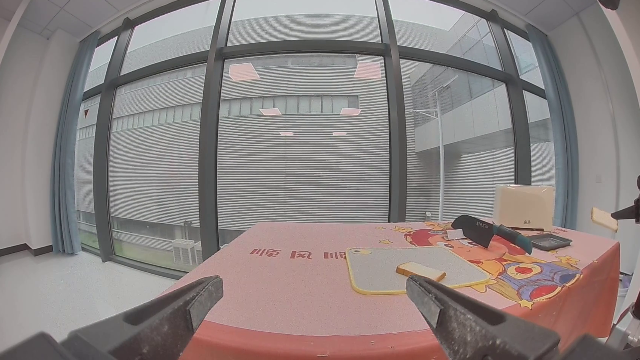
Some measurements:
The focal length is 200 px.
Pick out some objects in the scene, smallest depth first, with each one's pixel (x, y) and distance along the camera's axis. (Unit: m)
- wooden block: [407, 269], 0.323 m
- white cutting board: [372, 271], 0.348 m

